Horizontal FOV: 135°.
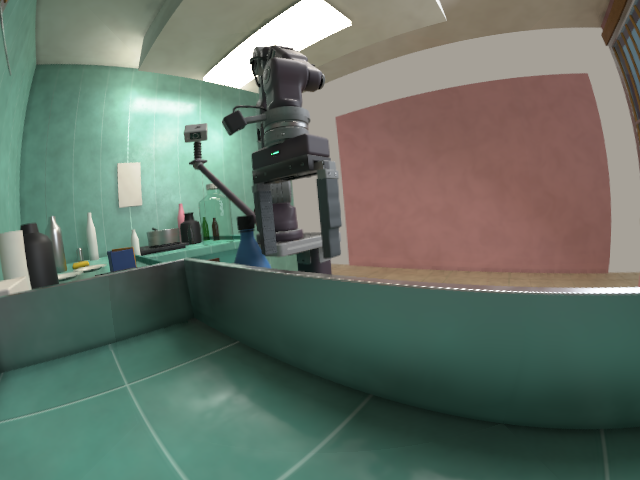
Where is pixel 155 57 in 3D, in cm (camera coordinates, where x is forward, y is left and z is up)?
(147.9, 126.6, 140.5)

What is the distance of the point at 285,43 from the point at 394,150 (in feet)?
9.437

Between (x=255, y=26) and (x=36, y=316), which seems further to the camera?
(x=255, y=26)

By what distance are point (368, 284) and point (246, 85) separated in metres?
2.760

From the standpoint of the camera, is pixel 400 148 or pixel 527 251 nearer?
pixel 527 251

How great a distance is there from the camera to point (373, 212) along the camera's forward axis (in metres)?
4.529

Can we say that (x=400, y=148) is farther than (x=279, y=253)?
Yes

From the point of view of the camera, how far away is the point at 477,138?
323.9 centimetres

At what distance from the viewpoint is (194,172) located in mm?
2628

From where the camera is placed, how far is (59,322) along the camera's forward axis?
0.878ft

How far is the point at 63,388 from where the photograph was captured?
19.2 centimetres

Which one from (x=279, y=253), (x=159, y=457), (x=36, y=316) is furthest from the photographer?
(x=279, y=253)

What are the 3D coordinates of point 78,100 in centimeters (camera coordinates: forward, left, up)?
(155.1, 223.5, 129.1)

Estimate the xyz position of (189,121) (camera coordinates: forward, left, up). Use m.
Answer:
(2.531, 1.427, 1.296)

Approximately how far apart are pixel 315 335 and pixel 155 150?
2.771m

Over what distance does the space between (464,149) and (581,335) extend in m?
4.048

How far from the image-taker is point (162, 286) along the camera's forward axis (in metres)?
0.420

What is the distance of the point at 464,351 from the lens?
0.169 metres

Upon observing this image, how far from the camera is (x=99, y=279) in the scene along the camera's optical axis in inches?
13.01

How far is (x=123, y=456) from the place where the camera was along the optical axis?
12.9 centimetres

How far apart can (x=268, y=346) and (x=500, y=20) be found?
307.7 centimetres

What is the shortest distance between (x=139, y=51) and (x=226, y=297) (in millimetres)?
2771

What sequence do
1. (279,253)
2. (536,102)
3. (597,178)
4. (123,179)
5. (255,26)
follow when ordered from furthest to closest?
1. (536,102)
2. (597,178)
3. (123,179)
4. (255,26)
5. (279,253)
